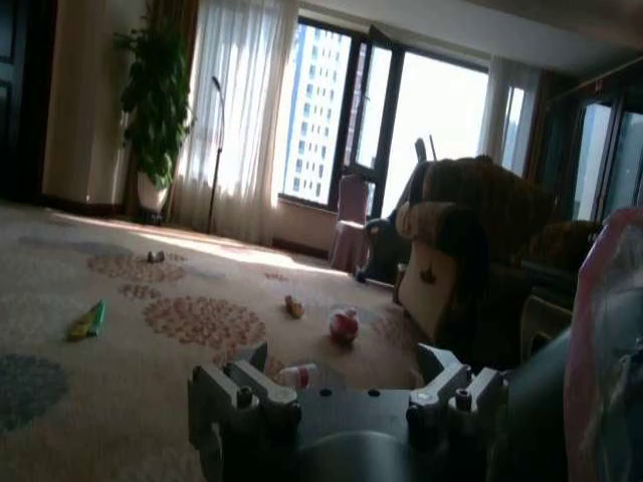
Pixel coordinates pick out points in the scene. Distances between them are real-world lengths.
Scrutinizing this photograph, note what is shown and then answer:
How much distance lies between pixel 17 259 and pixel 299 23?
11.893 feet

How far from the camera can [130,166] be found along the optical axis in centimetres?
372.2

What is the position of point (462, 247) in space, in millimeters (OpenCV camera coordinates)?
(730, 12, 1729)

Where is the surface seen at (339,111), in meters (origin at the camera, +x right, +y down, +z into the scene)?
(0.183, -1.329, 4.354)

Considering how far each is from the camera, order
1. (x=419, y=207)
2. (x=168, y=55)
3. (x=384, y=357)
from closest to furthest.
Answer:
(x=384, y=357)
(x=419, y=207)
(x=168, y=55)

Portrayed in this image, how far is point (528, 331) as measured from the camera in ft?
4.319

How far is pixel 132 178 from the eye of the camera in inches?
147.59

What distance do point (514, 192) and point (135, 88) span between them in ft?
11.460

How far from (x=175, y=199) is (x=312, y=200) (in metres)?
1.748

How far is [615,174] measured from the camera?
9.837 feet

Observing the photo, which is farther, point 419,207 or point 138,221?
point 138,221

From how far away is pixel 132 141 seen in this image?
3504 mm

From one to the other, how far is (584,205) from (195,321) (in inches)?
157.74

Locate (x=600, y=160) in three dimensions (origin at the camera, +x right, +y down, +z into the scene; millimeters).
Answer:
(2758, -633, 3248)

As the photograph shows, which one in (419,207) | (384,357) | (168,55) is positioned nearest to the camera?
(384,357)

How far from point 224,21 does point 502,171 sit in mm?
3482

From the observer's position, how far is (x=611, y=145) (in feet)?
9.883

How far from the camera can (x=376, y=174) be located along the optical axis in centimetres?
437.5

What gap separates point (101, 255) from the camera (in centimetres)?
208.7

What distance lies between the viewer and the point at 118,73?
3330 mm

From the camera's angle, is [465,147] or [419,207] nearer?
[419,207]

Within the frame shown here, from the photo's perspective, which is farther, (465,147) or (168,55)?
(465,147)

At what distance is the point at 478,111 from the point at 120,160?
443.6 centimetres
